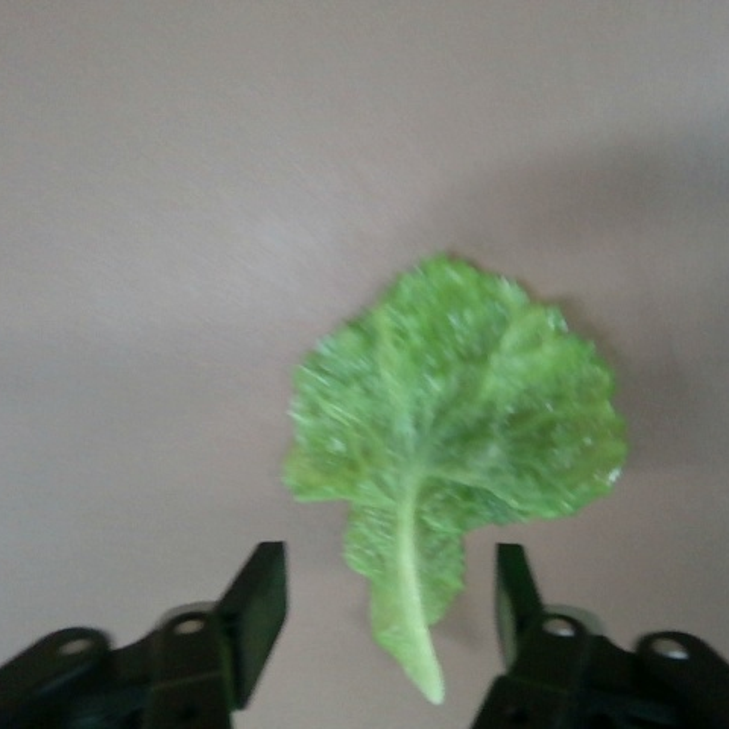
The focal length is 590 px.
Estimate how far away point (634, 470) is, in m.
0.235
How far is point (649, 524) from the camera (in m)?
0.240
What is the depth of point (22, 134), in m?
0.226
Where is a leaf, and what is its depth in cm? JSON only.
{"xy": [451, 424], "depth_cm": 22.0}
